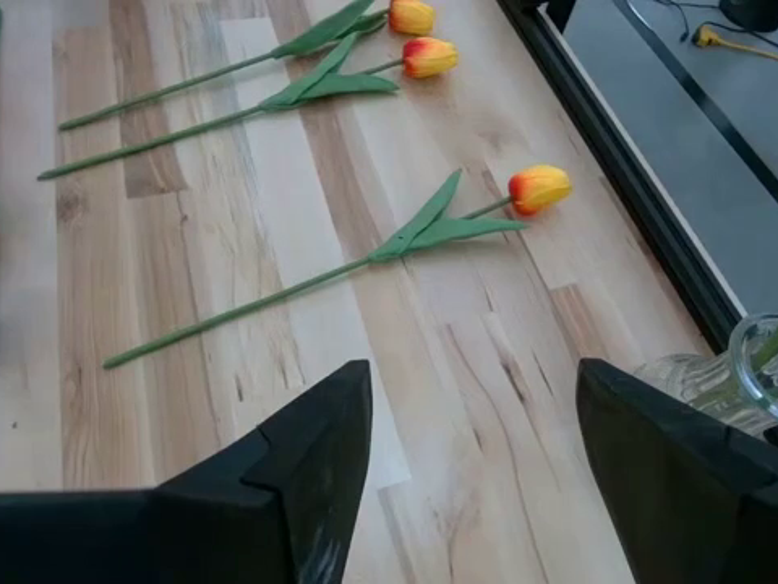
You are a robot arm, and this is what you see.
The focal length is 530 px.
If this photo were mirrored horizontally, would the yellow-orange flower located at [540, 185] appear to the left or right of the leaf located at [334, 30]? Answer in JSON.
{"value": "left"}
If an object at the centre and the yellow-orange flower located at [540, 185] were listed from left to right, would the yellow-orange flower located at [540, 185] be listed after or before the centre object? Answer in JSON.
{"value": "after"}
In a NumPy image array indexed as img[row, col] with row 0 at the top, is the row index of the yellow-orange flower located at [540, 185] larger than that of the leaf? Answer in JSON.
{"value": "yes"}
